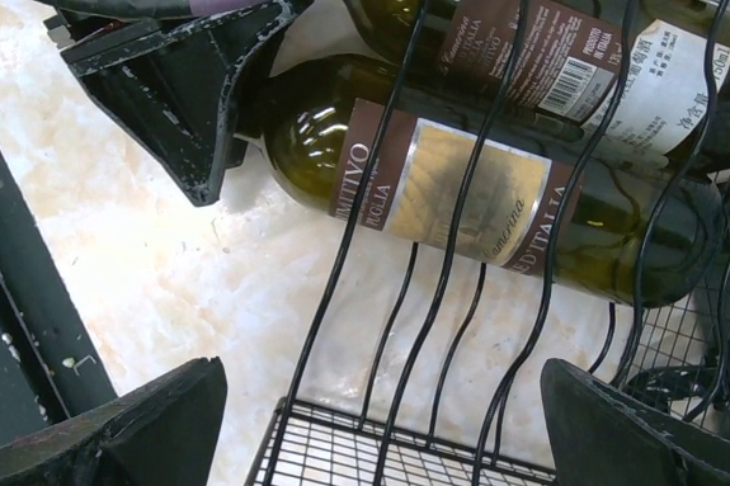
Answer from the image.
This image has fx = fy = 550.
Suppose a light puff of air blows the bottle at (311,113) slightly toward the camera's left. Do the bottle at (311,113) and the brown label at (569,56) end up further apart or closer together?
Further apart.
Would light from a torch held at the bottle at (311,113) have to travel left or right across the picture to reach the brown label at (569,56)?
Right.
